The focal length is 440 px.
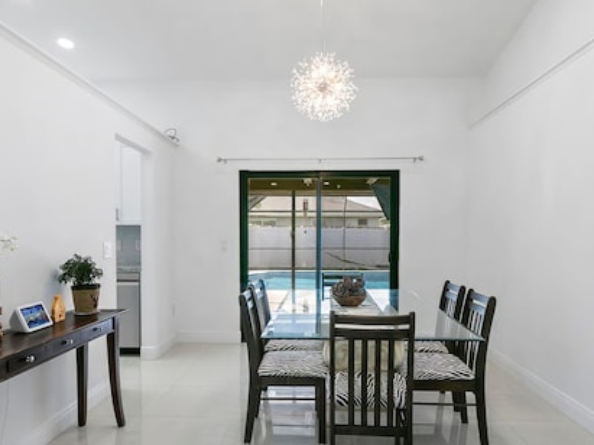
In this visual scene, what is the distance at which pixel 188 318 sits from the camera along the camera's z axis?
5322 mm

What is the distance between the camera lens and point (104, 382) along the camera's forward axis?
11.9ft

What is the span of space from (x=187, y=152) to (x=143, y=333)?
2.10 m

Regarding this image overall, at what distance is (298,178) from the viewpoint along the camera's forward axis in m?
5.36

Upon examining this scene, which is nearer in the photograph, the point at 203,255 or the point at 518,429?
the point at 518,429

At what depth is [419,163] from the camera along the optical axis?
5.14 meters

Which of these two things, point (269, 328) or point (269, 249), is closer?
point (269, 328)

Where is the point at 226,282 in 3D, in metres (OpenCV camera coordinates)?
(-0.83, 0.71, 5.30)

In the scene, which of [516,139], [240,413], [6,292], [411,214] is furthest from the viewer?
[411,214]

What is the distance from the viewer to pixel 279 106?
17.1 ft

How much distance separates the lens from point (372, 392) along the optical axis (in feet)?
7.75

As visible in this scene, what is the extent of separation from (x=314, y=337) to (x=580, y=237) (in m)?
2.04

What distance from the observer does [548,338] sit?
3.40 m

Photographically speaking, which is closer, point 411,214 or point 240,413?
point 240,413

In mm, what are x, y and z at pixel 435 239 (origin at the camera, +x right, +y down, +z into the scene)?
(1645, 196, 5140)

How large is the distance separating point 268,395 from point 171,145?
302 cm

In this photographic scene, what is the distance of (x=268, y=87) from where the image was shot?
5.23 metres

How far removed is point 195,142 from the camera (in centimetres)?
531

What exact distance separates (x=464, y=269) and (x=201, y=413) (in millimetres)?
3348

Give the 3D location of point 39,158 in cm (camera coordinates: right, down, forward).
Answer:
(-156, -39, 278)

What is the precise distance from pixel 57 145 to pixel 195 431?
209 centimetres

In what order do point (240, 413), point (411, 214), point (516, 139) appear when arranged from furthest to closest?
1. point (411, 214)
2. point (516, 139)
3. point (240, 413)

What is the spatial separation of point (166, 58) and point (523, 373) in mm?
4735
